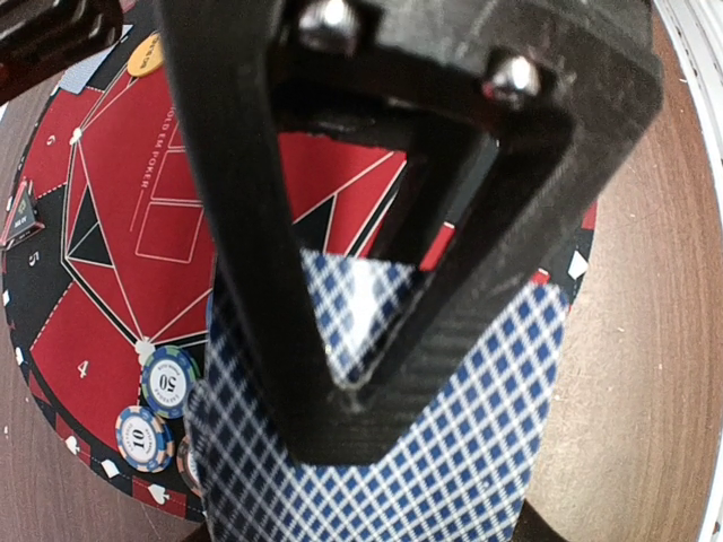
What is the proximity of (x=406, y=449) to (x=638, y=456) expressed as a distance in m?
0.178

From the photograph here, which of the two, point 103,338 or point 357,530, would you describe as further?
point 103,338

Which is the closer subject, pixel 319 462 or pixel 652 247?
pixel 319 462

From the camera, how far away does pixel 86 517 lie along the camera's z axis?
0.186 m

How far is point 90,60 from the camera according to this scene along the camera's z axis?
25.8 cm

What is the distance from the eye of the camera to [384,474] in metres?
0.060

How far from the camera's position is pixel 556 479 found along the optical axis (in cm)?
15.9

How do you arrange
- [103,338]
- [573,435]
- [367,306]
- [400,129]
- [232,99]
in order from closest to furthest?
1. [232,99]
2. [367,306]
3. [400,129]
4. [573,435]
5. [103,338]

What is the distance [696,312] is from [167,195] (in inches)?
12.82

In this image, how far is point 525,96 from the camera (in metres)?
0.036

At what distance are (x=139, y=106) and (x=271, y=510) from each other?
29.6 centimetres

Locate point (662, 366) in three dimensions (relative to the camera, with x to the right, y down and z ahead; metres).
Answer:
(0.157, 0.045, 0.160)

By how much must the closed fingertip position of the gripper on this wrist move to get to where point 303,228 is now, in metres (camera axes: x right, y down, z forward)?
(-0.037, -0.081, 0.103)

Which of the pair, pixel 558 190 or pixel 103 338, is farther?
pixel 103 338

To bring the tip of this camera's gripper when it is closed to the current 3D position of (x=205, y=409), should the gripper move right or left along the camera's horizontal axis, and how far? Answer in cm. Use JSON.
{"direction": "left", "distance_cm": 2.7}

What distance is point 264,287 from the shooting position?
0.044 metres

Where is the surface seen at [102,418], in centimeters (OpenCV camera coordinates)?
(-17.4, 8.8, 19.3)

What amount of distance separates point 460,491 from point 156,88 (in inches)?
12.29

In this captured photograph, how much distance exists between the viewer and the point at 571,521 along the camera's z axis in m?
0.153

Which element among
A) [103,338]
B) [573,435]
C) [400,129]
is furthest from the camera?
[103,338]

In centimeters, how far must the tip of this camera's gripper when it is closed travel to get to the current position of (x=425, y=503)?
3.7

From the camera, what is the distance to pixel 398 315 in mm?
57

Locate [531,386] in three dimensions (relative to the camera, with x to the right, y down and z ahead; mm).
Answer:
(28, 18, 60)

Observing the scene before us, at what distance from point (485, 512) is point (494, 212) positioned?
5.3 cm

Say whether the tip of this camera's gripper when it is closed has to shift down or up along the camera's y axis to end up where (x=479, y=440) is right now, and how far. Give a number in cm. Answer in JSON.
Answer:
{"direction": "up", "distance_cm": 2.6}

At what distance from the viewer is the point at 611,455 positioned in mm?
157

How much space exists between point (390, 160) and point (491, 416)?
16.3 centimetres
